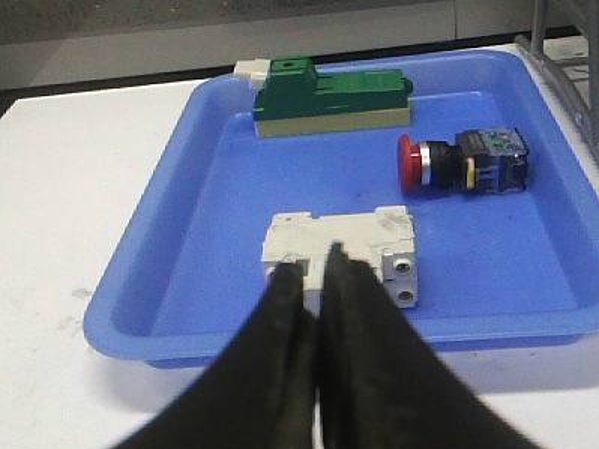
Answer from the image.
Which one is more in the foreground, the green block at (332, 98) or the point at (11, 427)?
The point at (11, 427).
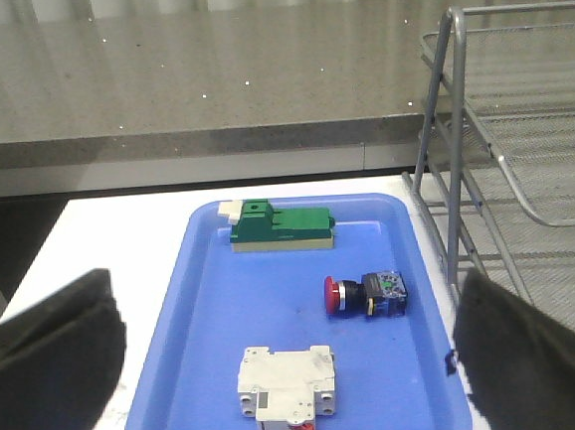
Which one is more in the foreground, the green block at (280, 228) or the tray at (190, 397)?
The tray.
